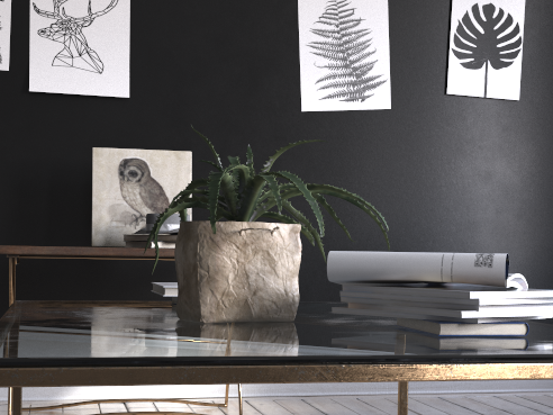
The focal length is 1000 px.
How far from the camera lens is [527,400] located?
4.81m

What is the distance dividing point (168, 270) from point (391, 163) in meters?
1.25

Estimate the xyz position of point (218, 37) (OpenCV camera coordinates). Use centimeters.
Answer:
(-28, -81, 489)

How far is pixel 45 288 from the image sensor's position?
466 cm

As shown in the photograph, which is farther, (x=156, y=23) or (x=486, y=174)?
(x=486, y=174)

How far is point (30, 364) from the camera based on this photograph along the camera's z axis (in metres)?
1.22

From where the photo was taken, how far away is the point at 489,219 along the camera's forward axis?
5.16m

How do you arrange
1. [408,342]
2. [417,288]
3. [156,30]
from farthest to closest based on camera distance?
[156,30]
[417,288]
[408,342]

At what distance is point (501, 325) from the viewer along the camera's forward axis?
1.66m

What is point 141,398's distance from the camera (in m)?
4.39

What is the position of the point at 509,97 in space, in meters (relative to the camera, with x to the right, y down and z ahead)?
(1.21, -0.57, 5.19)

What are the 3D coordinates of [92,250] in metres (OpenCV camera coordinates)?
(-0.72, 0.17, 3.92)

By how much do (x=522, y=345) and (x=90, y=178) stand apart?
137 inches

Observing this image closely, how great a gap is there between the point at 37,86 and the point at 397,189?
1.81 m

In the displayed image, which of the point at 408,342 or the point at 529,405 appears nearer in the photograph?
the point at 408,342

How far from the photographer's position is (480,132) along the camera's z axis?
5165 millimetres

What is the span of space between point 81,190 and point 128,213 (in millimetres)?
387

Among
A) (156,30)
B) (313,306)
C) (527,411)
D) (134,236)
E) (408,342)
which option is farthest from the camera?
(156,30)

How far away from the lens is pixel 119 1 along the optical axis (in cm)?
479

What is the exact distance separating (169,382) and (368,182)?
383 cm

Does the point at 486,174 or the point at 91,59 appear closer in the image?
the point at 91,59

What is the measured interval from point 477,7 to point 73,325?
3.87 metres

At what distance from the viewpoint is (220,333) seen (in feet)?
5.40
